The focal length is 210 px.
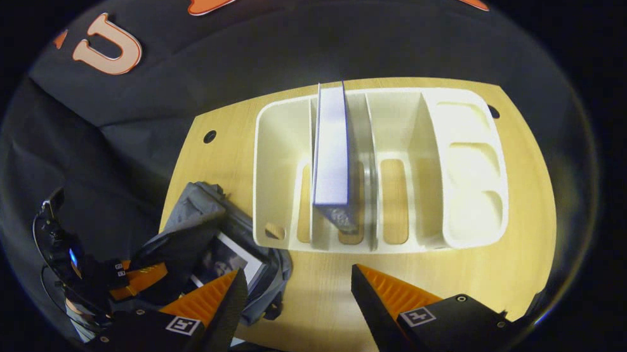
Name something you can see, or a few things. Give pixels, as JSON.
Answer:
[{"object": "bookshelf", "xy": [466, 165]}]

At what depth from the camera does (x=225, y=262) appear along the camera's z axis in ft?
1.15

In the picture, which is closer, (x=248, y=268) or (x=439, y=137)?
(x=439, y=137)

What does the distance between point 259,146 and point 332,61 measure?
35.0 cm

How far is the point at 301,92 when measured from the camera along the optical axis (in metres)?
0.56

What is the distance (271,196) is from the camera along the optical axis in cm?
33.4

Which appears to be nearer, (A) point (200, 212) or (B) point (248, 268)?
(B) point (248, 268)

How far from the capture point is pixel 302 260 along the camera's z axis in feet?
1.15

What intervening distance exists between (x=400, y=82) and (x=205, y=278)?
0.76 metres

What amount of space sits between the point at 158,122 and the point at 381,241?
3.024ft

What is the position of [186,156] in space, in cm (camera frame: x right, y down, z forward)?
(-42.6, -8.1, 59.1)

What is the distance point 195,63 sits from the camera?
1.299 feet

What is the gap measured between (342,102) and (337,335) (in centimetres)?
42.2

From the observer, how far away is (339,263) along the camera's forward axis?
32.9 cm

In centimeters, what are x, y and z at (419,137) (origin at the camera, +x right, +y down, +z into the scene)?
(17.1, -7.0, 28.8)

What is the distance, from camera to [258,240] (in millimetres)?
280

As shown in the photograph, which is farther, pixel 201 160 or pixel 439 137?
pixel 201 160

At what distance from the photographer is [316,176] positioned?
178mm
